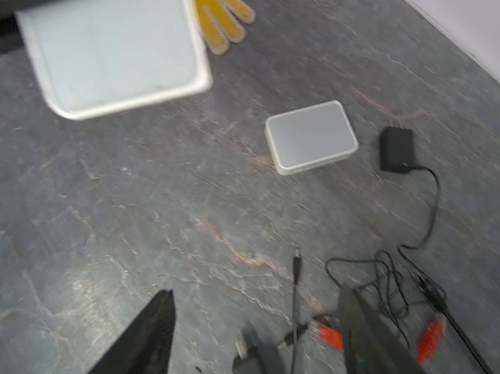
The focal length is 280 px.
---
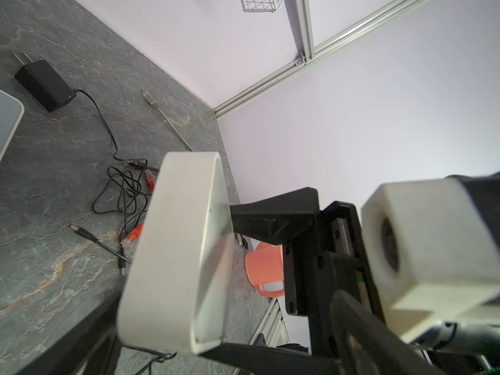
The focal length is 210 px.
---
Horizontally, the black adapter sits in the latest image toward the left.
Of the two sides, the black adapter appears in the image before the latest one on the right.
